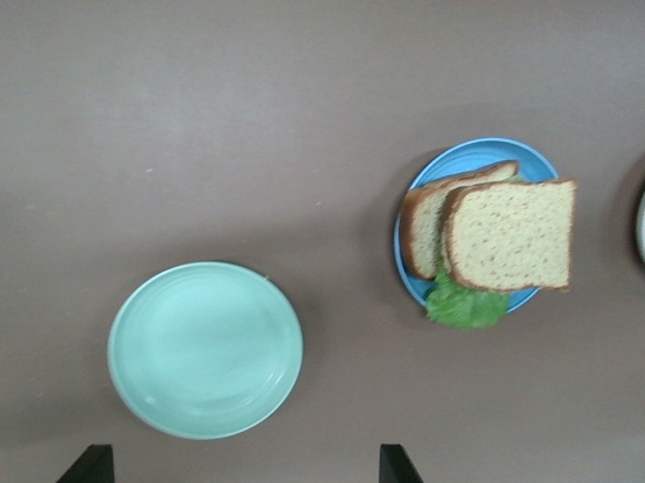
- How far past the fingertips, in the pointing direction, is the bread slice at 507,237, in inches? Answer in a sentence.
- The bread slice at 507,237 lies ahead of the gripper tips, along the gripper axis, by 11.1 in.
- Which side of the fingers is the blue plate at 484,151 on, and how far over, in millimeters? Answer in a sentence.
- I need to move sideways to line up with the blue plate at 484,151, and the move is 229 mm to the right.
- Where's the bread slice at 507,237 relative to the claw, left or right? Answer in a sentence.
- Compared with the jaws, the bread slice at 507,237 is off to the right.
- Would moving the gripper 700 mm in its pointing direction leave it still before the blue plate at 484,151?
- No
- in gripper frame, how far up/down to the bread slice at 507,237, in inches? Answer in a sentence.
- In the gripper's frame, the vertical correction needed to align with the bread slice at 507,237 is 3.3 in up.
